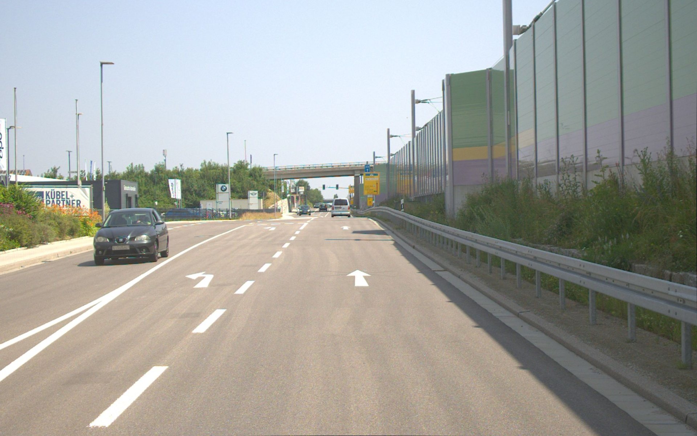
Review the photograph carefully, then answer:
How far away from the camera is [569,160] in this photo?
33149 millimetres

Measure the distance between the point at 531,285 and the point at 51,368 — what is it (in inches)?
425

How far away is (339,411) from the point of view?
908cm

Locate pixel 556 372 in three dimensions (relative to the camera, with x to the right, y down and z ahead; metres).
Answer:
(1.90, 1.43, 11.25)

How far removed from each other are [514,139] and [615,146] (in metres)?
22.5

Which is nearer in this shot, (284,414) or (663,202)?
(284,414)

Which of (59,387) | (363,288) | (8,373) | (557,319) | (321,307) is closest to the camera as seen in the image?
(59,387)

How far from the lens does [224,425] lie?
338 inches

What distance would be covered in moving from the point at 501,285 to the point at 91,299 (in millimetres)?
7049

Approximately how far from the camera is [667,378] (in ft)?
34.5

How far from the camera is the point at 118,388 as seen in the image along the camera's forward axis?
1024cm

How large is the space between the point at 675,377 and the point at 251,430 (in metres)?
4.06

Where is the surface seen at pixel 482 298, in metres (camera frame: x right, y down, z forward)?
(2.19, 1.34, 19.91)

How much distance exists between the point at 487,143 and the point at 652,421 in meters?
41.4

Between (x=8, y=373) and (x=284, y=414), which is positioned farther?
(x=8, y=373)

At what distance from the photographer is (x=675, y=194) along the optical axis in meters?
21.1

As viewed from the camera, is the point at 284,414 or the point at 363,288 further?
the point at 363,288

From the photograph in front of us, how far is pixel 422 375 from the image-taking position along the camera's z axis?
11.1m

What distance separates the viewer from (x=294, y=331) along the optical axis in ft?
48.2

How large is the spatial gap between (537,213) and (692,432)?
24888 mm

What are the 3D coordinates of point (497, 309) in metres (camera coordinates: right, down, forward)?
(2.17, 1.37, 17.82)

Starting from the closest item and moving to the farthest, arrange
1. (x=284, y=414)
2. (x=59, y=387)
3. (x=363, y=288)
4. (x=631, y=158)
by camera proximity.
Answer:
(x=284, y=414)
(x=59, y=387)
(x=363, y=288)
(x=631, y=158)

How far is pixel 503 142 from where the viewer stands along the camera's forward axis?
49.2m
